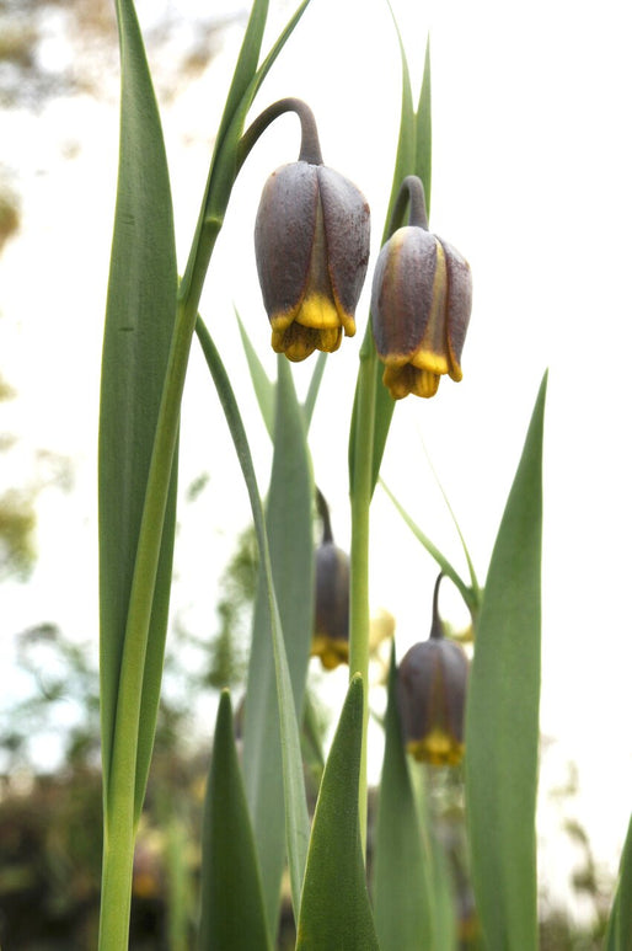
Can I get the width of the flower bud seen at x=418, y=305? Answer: 1.6 cm
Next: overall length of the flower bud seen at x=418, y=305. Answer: 3.4 cm
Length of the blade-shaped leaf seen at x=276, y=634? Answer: 9.1 cm
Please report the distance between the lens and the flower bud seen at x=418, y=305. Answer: 27.9 cm
